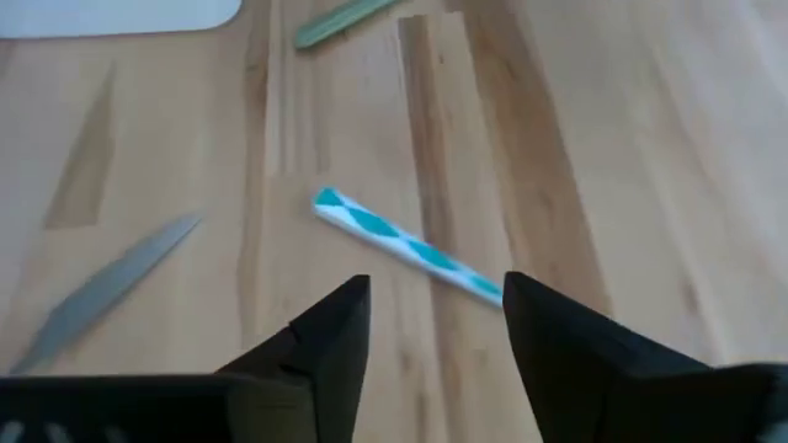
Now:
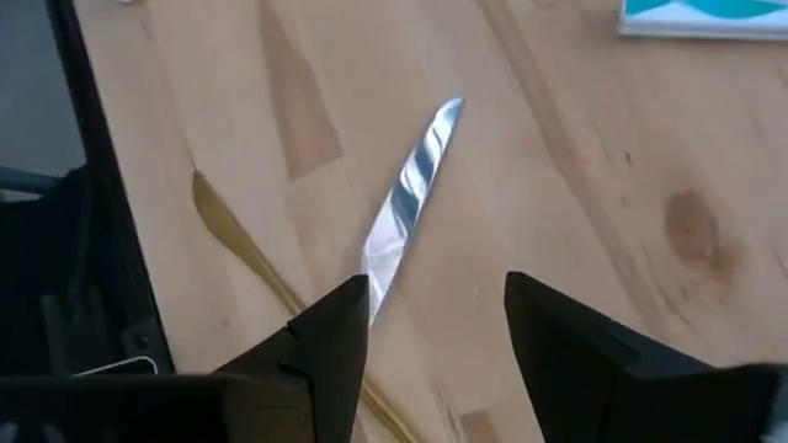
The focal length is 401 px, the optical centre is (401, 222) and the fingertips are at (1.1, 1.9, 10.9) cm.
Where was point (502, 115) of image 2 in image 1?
[220, 240]
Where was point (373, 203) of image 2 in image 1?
[94, 273]
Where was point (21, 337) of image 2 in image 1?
out of view
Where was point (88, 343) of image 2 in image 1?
out of view
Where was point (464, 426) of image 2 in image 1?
out of view
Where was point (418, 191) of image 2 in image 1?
[129, 277]
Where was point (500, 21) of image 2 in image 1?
[252, 175]
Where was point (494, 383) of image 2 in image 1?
out of view
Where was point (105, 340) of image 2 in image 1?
out of view
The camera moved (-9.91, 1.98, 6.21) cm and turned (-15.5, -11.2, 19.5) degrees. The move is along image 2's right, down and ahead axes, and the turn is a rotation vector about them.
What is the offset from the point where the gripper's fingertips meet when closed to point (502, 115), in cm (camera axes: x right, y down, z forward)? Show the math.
In image 1: (220, 240)
Lens distortion: small
With the camera's turn undone = (220, 240) rotated by (15.5, 11.2, -19.5) degrees = (303, 178)
Parallax in x = 303 - 502 = -199 px
Pixels from centre = 303 - 401 = -98 px
Depth = (focal length * move right - pixels from centre * move ahead) / parallax = (401 * (-9.91) - (-98) * 6.21) / (-199) = (-3973.91 - (-608.58)) / (-199) = -3365.33 / (-199) = 16.9 cm
Right of the camera = (x - centre x) * depth / focal length = (502 - 401) * 16.9 / 401 = 4.3 cm
Down from the camera = (y - centre y) * depth / focal length = (115 - 222) * 16.9 / 401 = -4.5 cm
Offset = (right, down, depth) - fingertips = (4.3, -4.5, 16.9) - (1.1, 1.9, 10.9) = (3.2, -6.4, 6.0) cm
If I closed now, would that point be between the fingertips? no
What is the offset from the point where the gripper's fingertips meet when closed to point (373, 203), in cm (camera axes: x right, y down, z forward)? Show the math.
In image 1: (94, 273)
Lens distortion: small
With the camera's turn undone = (94, 273) rotated by (15.5, 11.2, -19.5) degrees = (220, 241)
Parallax in x = 220 - 373 = -153 px
Pixels from centre = 220 - 401 = -181 px
Depth = (focal length * move right - pixels from centre * move ahead) / parallax = (401 * (-9.91) - (-181) * 6.21) / (-153) = (-3973.91 - (-1124.01)) / (-153) = -2849.9 / (-153) = 18.6 cm
Right of the camera = (x - centre x) * depth / focal length = (373 - 401) * 18.6 / 401 = -1.3 cm
Down from the camera = (y - centre y) * depth / focal length = (203 - 222) * 18.6 / 401 = -0.9 cm
Offset = (right, down, depth) - fingertips = (-1.3, -0.9, 18.6) - (1.1, 1.9, 10.9) = (-2.4, -2.8, 7.7) cm
If I closed now, would that point be between the fingertips? no
